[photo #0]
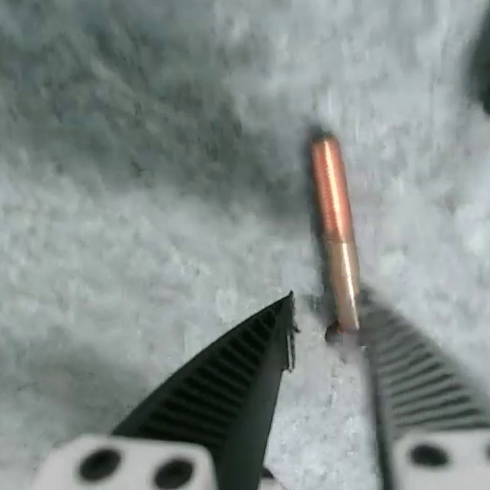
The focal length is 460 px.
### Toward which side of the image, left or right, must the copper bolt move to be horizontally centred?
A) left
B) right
A

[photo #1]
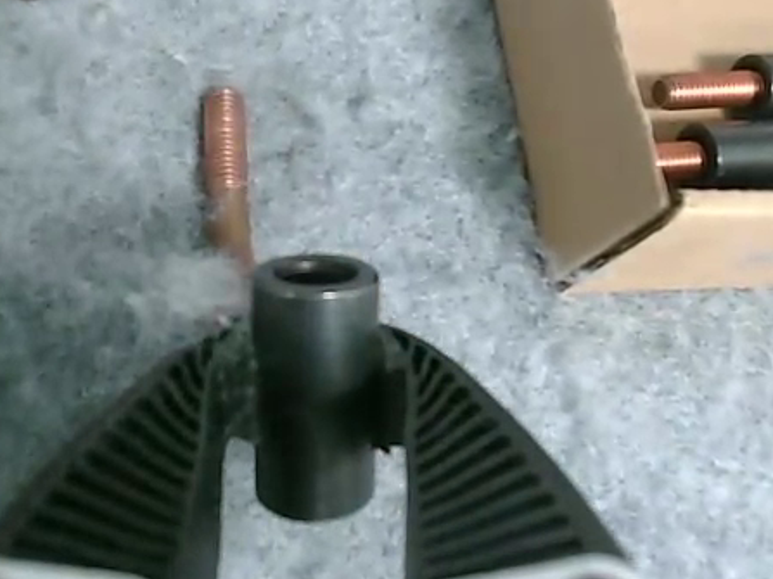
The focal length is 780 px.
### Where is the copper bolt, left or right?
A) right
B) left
B

